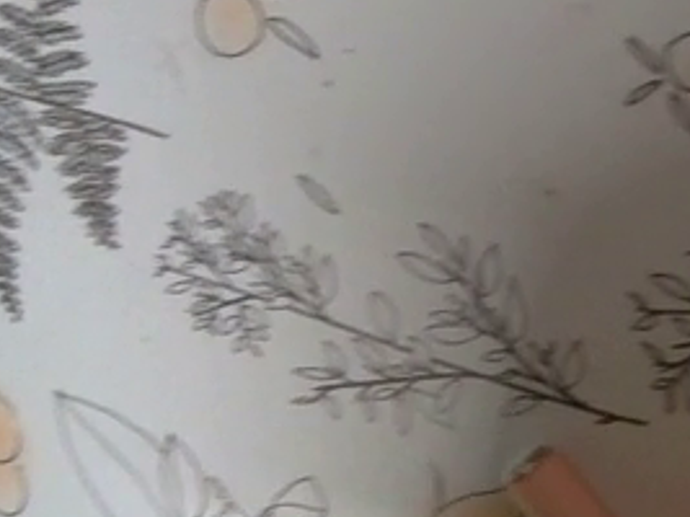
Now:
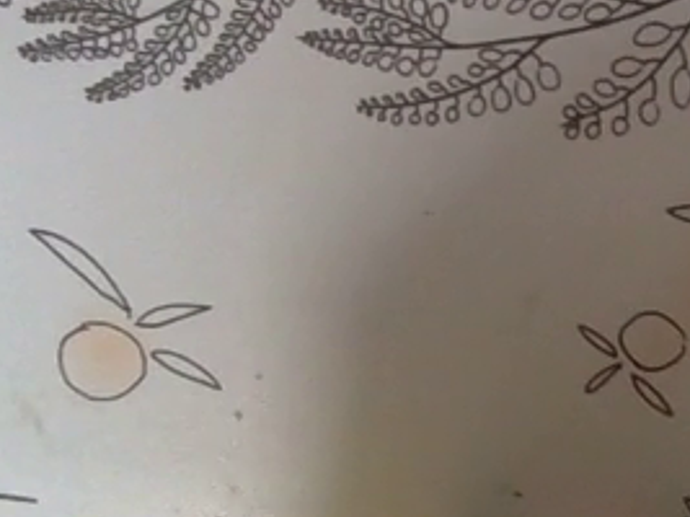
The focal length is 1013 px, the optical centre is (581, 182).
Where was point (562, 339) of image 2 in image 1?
[609, 50]
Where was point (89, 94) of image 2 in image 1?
out of view
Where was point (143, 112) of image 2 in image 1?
out of view
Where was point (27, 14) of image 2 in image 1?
out of view
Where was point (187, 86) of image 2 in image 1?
out of view
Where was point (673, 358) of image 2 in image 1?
out of view
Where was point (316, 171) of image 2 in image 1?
out of view
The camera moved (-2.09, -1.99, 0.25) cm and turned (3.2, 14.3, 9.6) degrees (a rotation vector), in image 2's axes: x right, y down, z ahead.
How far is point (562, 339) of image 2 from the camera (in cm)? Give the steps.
In image 1: (609, 50)
Lens distortion: small
Corrected for the turn = (609, 50) rotated by (-3.2, -14.3, -9.6) degrees = (336, 123)
Shift in x = 336 − 562 = -226 px
Pixels from centre = 336 − 581 = -245 px
Depth = (focal length × move right − pixels from centre × move ahead) / shift = (1013 × (-2.09) − (-245) × 0.25) / (-226) = (-2117.17 − (-61.25)) / (-226) = -2055.92 / (-226) = 9.1 cm
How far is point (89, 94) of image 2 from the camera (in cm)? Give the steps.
In image 1: out of view, so can't triangulate
Depth ≈ 9.2 cm
